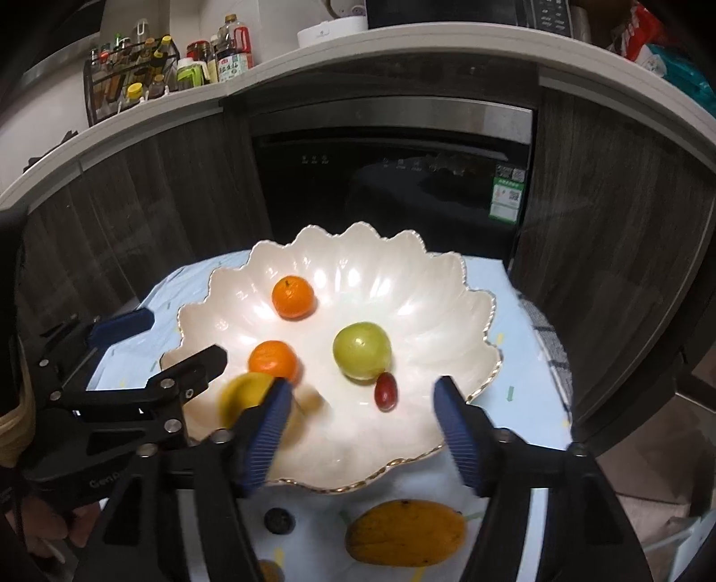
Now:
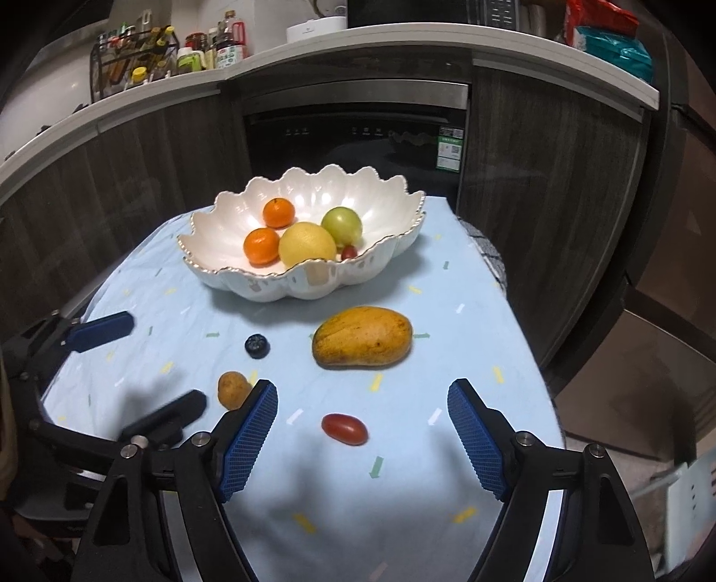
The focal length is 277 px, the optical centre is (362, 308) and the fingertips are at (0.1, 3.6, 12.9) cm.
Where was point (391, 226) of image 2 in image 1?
[442, 333]
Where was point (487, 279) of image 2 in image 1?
[555, 407]
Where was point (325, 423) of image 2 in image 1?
out of view
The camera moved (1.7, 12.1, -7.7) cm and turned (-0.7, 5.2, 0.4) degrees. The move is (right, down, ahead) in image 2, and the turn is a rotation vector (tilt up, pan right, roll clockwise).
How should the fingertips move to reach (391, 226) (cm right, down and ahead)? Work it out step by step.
In image 1: (442, 333)
Lens distortion: small
Corrected for the turn = (442, 333) rotated by (0.7, -5.2, -0.4) degrees = (415, 329)
Parallax in y = 329 - 226 = 103 px
Pixels from centre = 329 - 308 = 21 px
Depth = (focal length * move down - pixels from centre * move ahead) / parallax = (277 * 12.1 - 21 * (-7.7)) / 103 = (3351.7 - (-161.7)) / 103 = 3513.4 / 103 = 34.1 cm
Right of the camera ~ 3.7 cm
Down from the camera ~ -10.5 cm
Offset = (right, down, depth) - fingertips = (3.7, -10.5, 34.1) - (0.1, 3.6, 12.9) = (3.6, -14.1, 21.2) cm
Between the fingers? no
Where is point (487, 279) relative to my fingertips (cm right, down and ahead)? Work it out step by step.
In image 1: (555, 407)
Lens distortion: too large to triangulate
Estimated depth ~ 27.5 cm
Right of the camera ~ 13.5 cm
Down from the camera ~ -3.1 cm
Offset = (right, down, depth) - fingertips = (13.5, -3.1, 27.5) - (0.1, 3.6, 12.9) = (13.4, -6.7, 14.6) cm
Between the fingers? no
